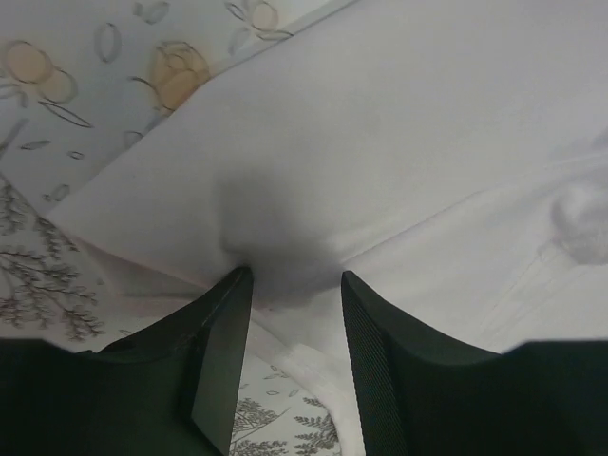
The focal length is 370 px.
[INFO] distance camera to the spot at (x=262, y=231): 0.142 m.
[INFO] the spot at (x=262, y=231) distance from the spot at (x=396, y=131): 0.061 m.
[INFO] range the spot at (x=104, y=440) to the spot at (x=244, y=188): 0.094 m.
